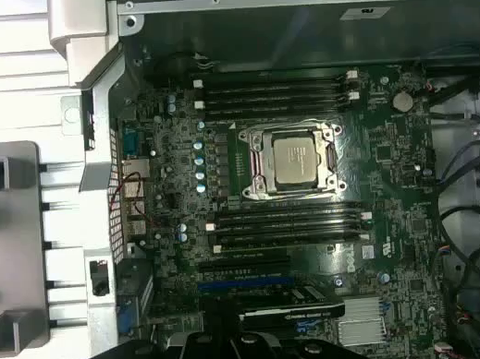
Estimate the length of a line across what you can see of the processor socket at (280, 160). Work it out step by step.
Real span ≈ 8.3 cm
Edges: (250, 163), (335, 157)
Span in pixels = sqrt((335 - 250)^2 + (163 - 157)^2) = 85 px
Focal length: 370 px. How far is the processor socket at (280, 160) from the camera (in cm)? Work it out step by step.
Distance from the camera = focal length * real span / span in pixels = 370 * 8.3 / 85 = 36.1 cm
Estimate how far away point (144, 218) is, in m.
0.341
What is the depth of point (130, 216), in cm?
33.9
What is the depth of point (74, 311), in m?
0.368
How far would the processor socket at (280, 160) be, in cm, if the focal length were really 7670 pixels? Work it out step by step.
Distance from the camera = focal length * real span / span in pixels = 7670 * 8.3 / 85 = 749.0 cm
